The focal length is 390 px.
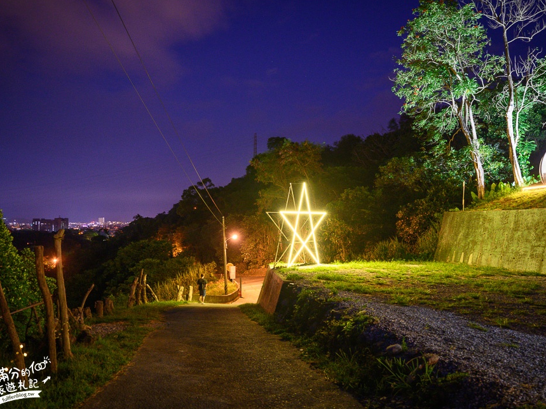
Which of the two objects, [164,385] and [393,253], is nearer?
[164,385]

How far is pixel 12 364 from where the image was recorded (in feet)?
17.5

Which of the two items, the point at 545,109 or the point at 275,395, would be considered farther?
the point at 545,109

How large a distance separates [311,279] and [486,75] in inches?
487

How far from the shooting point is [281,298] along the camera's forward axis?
10691 mm

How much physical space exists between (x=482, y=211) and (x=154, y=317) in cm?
1136

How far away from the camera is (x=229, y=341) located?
7.75m

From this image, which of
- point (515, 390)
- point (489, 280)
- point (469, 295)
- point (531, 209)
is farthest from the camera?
point (531, 209)

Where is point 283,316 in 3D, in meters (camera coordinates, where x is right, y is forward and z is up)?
(0.26, 9.82, -2.80)

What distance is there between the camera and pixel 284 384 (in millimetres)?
5105

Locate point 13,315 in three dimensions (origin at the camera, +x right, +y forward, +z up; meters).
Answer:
(-4.65, 7.17, -2.00)

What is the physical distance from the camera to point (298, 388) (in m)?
4.93

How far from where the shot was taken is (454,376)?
12.7ft

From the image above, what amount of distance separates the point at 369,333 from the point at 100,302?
820cm

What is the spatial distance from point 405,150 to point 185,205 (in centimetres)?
2588

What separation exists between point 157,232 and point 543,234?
38202mm

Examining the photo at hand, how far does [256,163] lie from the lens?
30.6m

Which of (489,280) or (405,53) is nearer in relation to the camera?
(489,280)

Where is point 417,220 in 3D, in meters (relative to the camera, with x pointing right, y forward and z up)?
(6.39, 17.23, -0.72)

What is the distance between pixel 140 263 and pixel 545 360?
90.3 ft

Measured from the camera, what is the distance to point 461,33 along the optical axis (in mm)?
15660

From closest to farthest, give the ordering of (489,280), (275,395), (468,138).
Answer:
(275,395) < (489,280) < (468,138)

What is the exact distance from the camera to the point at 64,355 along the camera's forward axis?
612 cm
